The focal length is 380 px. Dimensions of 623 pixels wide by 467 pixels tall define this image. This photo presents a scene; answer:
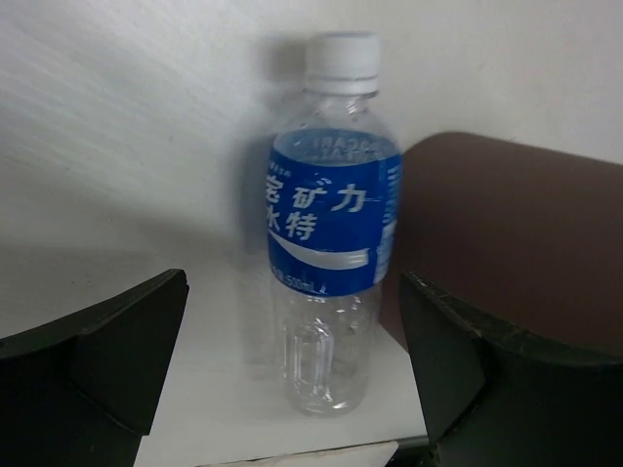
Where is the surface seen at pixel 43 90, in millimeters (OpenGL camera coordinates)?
(-97, 51, -135)

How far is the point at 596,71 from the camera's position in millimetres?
351

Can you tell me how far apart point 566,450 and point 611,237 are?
0.446 feet

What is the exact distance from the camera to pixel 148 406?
4.51 inches

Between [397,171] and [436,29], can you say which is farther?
[436,29]

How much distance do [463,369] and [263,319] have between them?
0.176 metres

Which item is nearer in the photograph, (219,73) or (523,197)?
(219,73)

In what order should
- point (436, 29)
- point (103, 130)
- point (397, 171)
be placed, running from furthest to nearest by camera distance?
point (436, 29) → point (397, 171) → point (103, 130)

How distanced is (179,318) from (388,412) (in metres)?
0.364

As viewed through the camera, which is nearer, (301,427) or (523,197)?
(523,197)

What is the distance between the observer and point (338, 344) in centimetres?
21.2

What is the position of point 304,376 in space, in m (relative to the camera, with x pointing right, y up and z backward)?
(-0.004, -0.084, -0.223)

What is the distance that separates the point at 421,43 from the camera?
0.732 feet

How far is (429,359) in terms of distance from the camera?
114mm

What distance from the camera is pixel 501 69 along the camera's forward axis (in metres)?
0.274

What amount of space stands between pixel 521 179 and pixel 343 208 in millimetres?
103

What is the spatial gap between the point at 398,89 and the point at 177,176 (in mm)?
139

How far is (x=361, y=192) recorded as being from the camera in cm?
16.5

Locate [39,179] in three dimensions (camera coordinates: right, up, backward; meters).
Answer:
(-0.106, 0.021, -0.146)

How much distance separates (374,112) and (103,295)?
0.177m

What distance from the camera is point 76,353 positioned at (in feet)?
0.254

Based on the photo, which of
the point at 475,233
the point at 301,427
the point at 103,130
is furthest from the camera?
the point at 301,427

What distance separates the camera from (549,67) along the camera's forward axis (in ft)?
1.007
